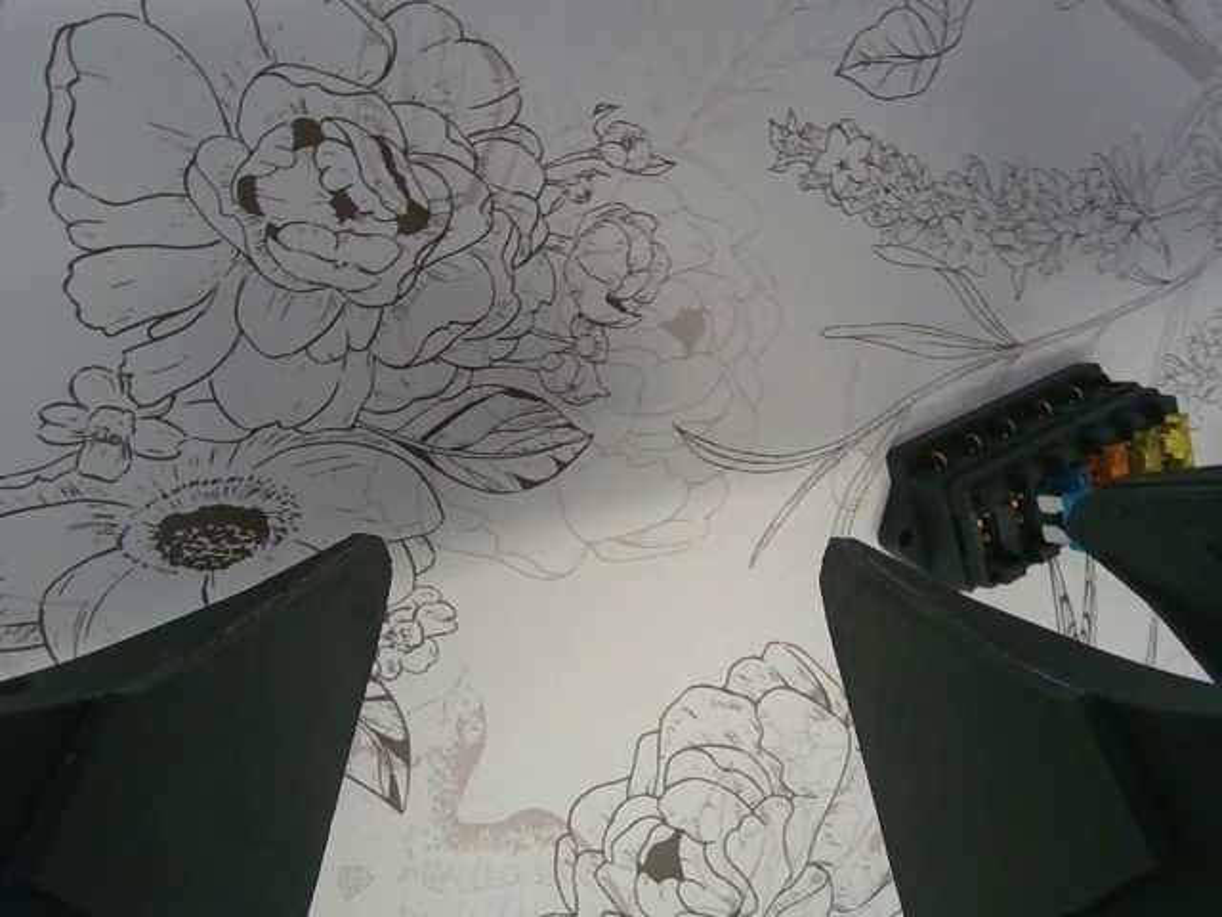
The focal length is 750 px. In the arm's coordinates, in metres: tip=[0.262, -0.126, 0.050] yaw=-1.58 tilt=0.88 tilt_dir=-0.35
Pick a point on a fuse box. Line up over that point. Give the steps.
Fuse box: pixel (986, 486)
Going straight down, the gripper lands at: (519, 519)
Gap right in the image ≈ 0.133 m
Gap up in the image ≈ 0.005 m
Image right, in the arm's axes = (cos(yaw), sin(yaw)) = (cos(-1.58), sin(-1.58)) = (-0.009, -1.000)
Image up, in the arm's axes = (-sin(yaw), cos(yaw)) = (1.000, -0.009)
Move = gap right × image right + gap up × image up = 0.133 × (-0.009, -1.000) + 0.005 × (1.000, -0.009) = (0.004, -0.133) m
New position = tip + move = (0.262, -0.126) + (0.004, -0.133) = (0.266, -0.259) m
Length of the move = √(0.004² + (-0.133)²) = 0.133 m
Lined up to begin with (within 0.02 m)? 0.133 ≥ 0.02, so no
